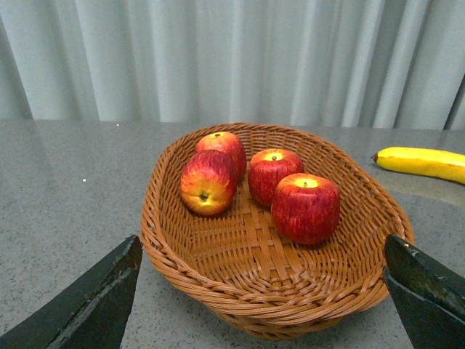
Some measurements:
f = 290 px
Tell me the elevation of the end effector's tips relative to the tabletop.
The drop is 15.2 cm.
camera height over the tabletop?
It's 22.0 cm up.
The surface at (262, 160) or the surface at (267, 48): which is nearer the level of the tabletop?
It's the surface at (262, 160).
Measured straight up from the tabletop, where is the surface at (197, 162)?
Its height is 7.8 cm.
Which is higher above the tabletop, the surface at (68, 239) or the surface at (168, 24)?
It's the surface at (168, 24).
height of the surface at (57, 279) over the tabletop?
It's 0.0 cm up.
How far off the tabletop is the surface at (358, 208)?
It's 4.4 cm up.
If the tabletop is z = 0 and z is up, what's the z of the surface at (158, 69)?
It's 11.6 cm up.
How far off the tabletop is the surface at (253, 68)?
It's 12.1 cm up.
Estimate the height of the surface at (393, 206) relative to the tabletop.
Its height is 6.5 cm.
